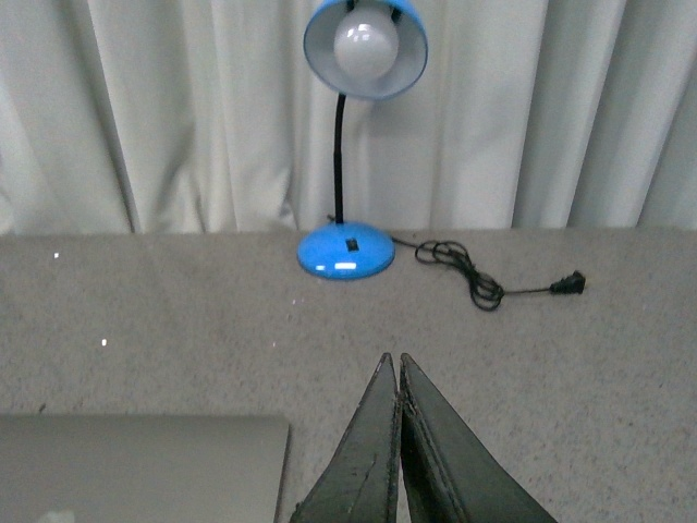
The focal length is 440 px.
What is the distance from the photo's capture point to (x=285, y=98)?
59.4cm

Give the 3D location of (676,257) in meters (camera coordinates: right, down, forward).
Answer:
(0.462, -0.013, 0.605)

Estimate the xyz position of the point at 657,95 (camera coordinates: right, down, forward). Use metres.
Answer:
(0.420, -0.234, 0.585)

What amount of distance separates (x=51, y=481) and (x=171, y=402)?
4.17 inches

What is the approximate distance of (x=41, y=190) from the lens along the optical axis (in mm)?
654

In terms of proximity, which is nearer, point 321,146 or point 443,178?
point 321,146

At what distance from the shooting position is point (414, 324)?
0.50 metres

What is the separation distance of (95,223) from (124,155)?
14.3cm

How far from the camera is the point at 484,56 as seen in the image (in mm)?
560

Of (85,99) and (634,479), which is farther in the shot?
(85,99)

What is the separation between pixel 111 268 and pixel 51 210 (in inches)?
6.57

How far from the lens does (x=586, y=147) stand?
621 mm

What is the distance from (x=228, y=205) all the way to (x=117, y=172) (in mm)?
178

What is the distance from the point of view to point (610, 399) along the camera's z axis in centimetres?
40.0

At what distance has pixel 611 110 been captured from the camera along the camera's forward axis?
2.013 ft

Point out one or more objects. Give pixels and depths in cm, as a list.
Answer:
- laptop (142, 469): 34.3 cm

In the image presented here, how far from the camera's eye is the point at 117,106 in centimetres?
58.6

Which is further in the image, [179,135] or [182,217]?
[182,217]
